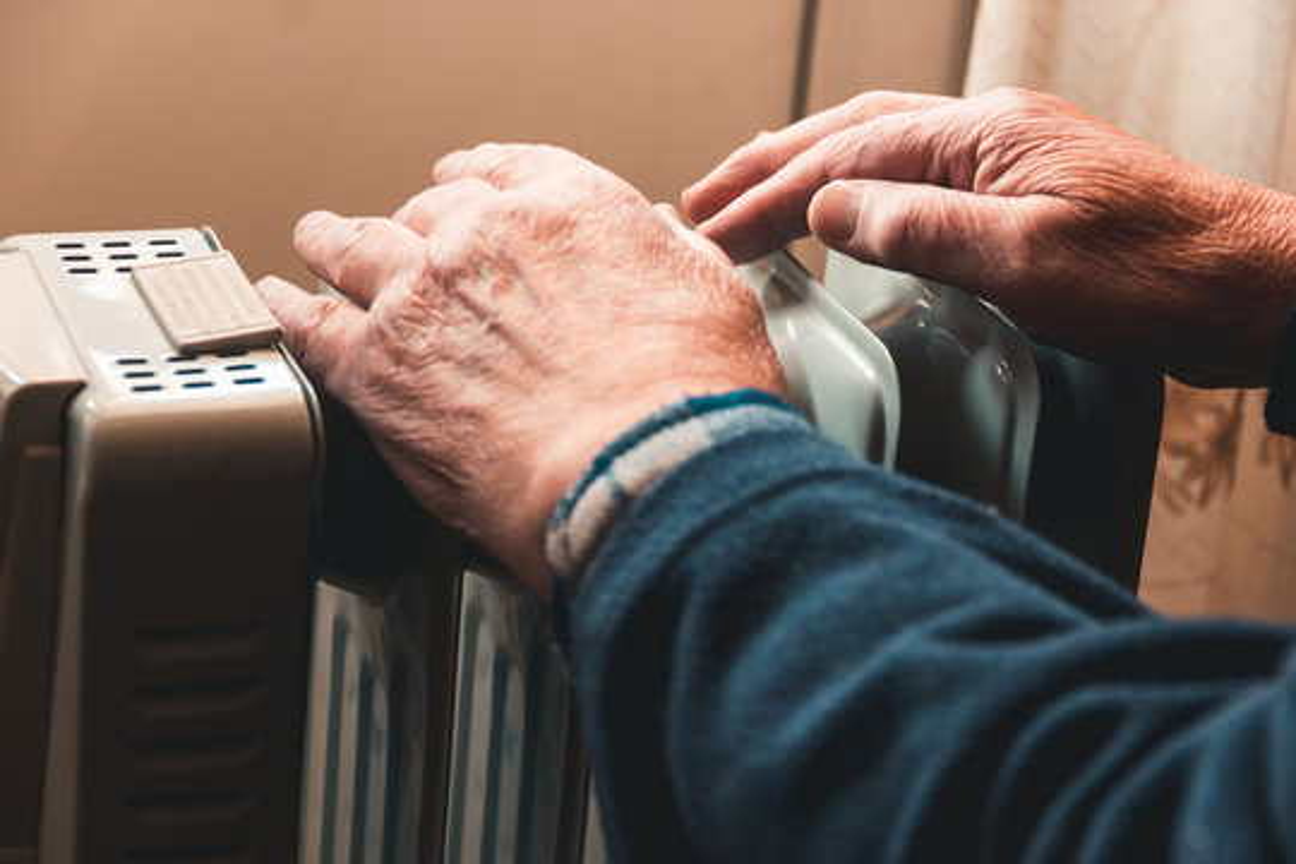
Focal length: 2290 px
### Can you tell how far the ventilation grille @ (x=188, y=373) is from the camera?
29.9 inches from the camera.

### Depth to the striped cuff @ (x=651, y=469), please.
That's 25.9 inches.

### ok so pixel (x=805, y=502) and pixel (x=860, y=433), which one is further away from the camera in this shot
That would be pixel (x=860, y=433).

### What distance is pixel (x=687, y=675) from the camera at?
Roughly 24.7 inches from the viewpoint.

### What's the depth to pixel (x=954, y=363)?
Around 33.7 inches.

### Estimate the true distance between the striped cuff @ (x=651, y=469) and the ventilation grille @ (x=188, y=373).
Estimated: 7.3 inches.

